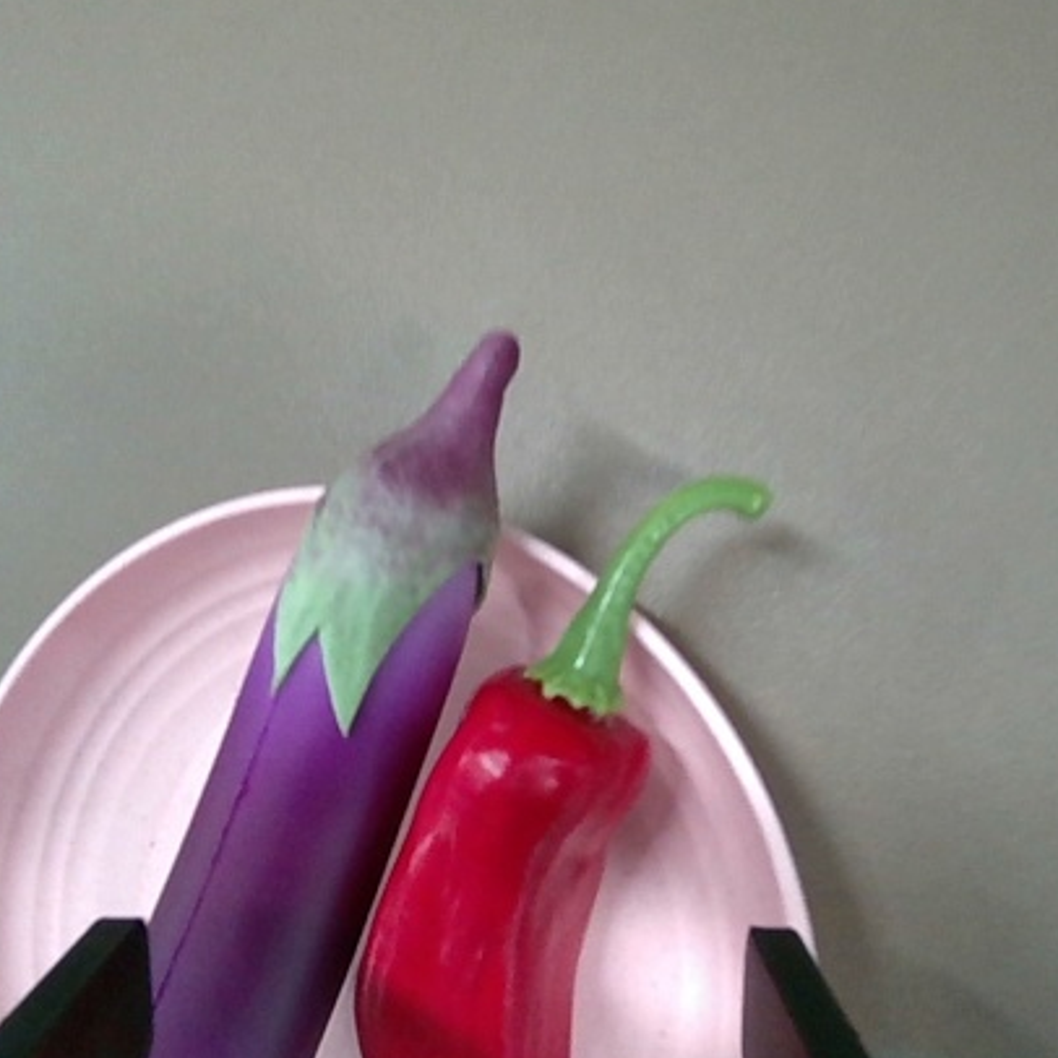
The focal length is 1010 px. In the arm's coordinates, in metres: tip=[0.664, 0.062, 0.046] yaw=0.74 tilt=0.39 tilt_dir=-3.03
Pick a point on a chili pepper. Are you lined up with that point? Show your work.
Chili pepper: at (491, 918)
Spot straight below the gripper: (457, 978)
Error right in the image ~ 0.005 m
Error up in the image ~ 0.010 m
Image right, in the arm's axes = (cos(yaw), sin(yaw)) = (cos(0.74), sin(0.74)) = (0.738, 0.674)
Image up, in the arm's axes = (-sin(yaw), cos(yaw)) = (-0.674, 0.738)
Move = error right * image right + error up * image up = 0.005 * (0.738, 0.674) + 0.010 * (-0.674, 0.738) = (-0.003, 0.011) m
Target = tip + move = (0.664, 0.062) + (-0.003, 0.011) = (0.661, 0.073) m
Length of the move = sqrt((-0.003)**2 + 0.011**2) = 0.011 m
Lined up (within 0.02 m)? 0.011 < 0.02, so yes
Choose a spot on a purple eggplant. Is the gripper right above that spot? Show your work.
Purple eggplant: at (324, 801)
Spot straight below the gripper: (457, 978)
Error right in the image ~ -0.020 m
Error up in the image ~ 0.030 m
Image right, in the arm's axes = (cos(yaw), sin(yaw)) = (cos(0.74), sin(0.74)) = (0.738, 0.674)
Image up, in the arm's axes = (-sin(yaw), cos(yaw)) = (-0.674, 0.738)
Move = error right * image right + error up * image up = -0.020 * (0.738, 0.674) + 0.030 * (-0.674, 0.738) = (-0.035, 0.009) m
Target = tip + move = (0.664, 0.062) + (-0.035, 0.009) = (0.629, 0.071) m
Length of the move = sqrt((-0.035)**2 + 0.009**2) = 0.036 m
Lined up (within 0.02 m)? 0.036 >= 0.02, so no
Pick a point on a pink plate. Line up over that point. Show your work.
Pink plate: at (89, 749)
Spot straight below the gripper: (457, 978)
Error right in the image ~ -0.107 m
Error up in the image ~ 0.039 m
Image right, in the arm's axes = (cos(yaw), sin(yaw)) = (cos(0.74), sin(0.74)) = (0.738, 0.674)
Image up, in the arm's axes = (-sin(yaw), cos(yaw)) = (-0.674, 0.738)
Move = error right * image right + error up * image up = -0.107 * (0.738, 0.674) + 0.039 * (-0.674, 0.738) = (-0.105, -0.043) m
Target = tip + move = (0.664, 0.062) + (-0.105, -0.043) = (0.559, 0.019) m
Length of the move = sqrt((-0.105)**2 + (-0.043)**2) = 0.113 m
Lined up already (within 0.02 m)? 0.113 >= 0.02, so no
